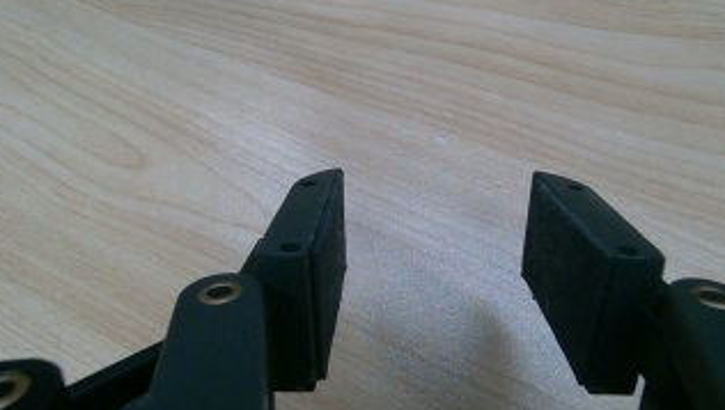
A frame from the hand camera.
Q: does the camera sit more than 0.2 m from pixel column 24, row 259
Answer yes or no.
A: no
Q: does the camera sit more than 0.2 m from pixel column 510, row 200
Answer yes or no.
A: no
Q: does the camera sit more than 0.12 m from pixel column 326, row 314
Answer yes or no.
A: no
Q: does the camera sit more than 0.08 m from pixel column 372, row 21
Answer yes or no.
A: yes
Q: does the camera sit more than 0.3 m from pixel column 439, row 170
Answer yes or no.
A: no
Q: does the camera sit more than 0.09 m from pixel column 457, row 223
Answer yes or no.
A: yes
